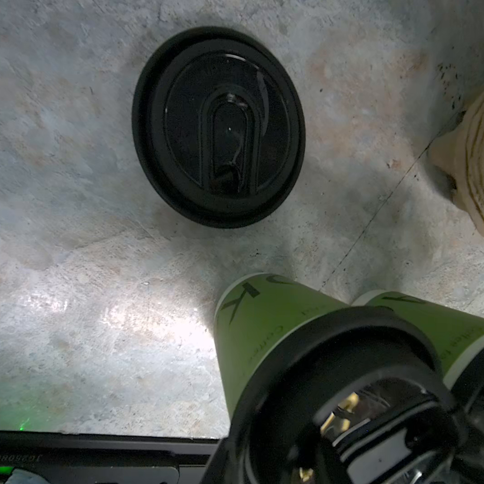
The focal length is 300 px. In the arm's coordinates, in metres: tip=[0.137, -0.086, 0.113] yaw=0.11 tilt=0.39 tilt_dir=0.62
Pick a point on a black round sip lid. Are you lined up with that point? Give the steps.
Black round sip lid: pixel (217, 116)
Where the gripper would land: (266, 454)
Gap right in the picture: about 0.005 m (measured in the arm's xy plane; from this camera angle, the point appears left of the landing spot)
Gap up in the picture: about 0.103 m
Picture right, in the arm's axes = (cos(yaw), sin(yaw)) = (cos(0.11), sin(0.11)) = (0.994, 0.110)
Picture up, in the arm's axes = (-sin(yaw), cos(yaw)) = (-0.110, 0.994)
Move = gap right * picture right + gap up * picture up = 0.005 * (0.994, 0.110) + 0.103 * (-0.110, 0.994) = (-0.006, 0.103) m
Target = tip + move = (0.137, -0.086) + (-0.006, 0.103) = (0.131, 0.017) m
Distance to move = sqrt((-0.006)^2 + 0.103^2) = 0.103 m
Lined up (within 0.02 m)? 0.103 >= 0.02, so no
